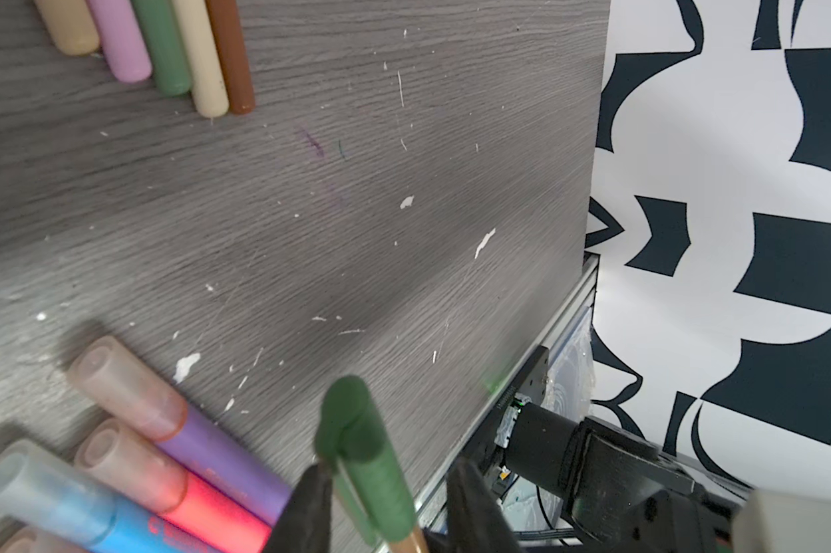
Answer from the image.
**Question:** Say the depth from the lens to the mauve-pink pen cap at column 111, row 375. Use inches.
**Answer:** 5.1 inches

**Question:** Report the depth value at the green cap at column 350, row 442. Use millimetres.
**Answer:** 93 millimetres

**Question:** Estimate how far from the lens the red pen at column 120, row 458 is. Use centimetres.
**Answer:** 13.5 centimetres

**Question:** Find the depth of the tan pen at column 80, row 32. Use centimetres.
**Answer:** 11.2 centimetres

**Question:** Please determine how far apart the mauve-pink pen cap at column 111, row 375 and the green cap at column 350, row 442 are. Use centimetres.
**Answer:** 8.2 centimetres

